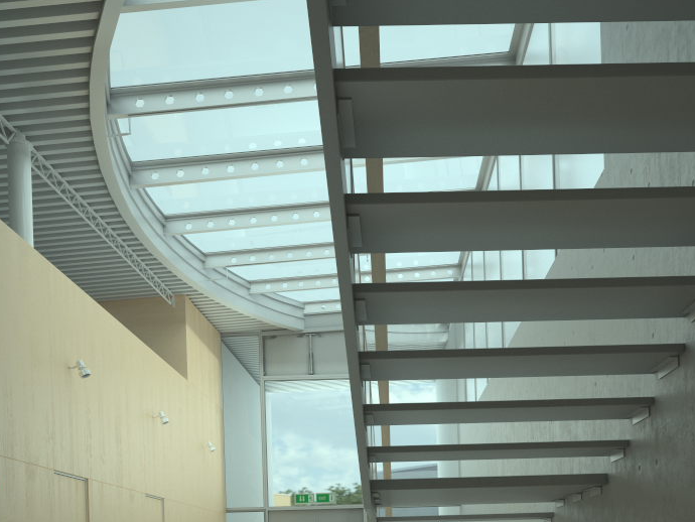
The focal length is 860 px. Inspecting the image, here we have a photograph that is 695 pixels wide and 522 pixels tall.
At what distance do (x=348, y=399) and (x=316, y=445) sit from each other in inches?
44.3

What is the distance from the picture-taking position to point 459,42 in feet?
31.3

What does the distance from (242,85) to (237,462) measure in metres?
9.13

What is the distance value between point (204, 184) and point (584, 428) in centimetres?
747

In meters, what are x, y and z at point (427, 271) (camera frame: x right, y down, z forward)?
(1.45, 0.18, 16.33)

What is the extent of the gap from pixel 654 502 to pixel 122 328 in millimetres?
8364

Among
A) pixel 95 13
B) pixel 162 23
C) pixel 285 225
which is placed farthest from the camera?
pixel 285 225

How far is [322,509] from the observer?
16.7m

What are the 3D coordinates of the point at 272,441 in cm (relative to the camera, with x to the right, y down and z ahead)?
(-154, 346, 1716)

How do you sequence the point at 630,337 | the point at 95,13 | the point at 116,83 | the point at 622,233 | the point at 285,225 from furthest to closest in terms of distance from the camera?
the point at 285,225 → the point at 116,83 → the point at 95,13 → the point at 630,337 → the point at 622,233

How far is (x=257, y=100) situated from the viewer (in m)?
9.80

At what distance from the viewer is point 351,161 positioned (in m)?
4.63

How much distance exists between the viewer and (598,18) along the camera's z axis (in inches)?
111

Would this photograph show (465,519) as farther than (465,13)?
Yes

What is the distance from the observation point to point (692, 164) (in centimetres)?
408

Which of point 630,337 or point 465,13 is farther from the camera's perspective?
point 630,337

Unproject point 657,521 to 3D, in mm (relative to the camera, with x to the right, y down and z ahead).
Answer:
(1596, 1267, 4178)

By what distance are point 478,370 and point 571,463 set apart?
8.06 feet

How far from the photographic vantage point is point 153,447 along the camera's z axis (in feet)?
39.7

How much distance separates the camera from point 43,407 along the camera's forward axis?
8.48 meters

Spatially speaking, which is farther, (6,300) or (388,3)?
(6,300)

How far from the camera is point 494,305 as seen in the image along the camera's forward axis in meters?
3.82

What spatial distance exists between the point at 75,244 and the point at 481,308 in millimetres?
9661
